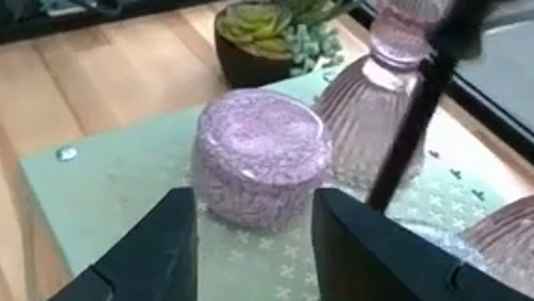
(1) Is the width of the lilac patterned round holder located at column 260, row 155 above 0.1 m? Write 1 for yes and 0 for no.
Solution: 0
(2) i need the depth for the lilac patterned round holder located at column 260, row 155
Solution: About 0.265 m from the camera.
